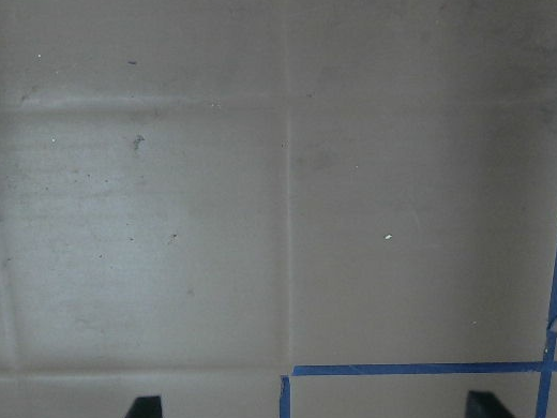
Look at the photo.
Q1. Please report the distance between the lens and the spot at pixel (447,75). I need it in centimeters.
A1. Close to 39.2 centimeters.

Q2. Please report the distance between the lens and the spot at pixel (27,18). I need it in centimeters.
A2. Close to 38.2 centimeters.

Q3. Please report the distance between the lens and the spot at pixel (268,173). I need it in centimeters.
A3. Close to 40.5 centimeters.

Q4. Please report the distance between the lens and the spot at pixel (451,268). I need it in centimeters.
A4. Close to 42.2 centimeters.

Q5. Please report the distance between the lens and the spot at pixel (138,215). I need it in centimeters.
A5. Close to 41.2 centimeters.

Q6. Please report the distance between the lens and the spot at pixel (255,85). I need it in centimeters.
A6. Close to 39.2 centimeters.

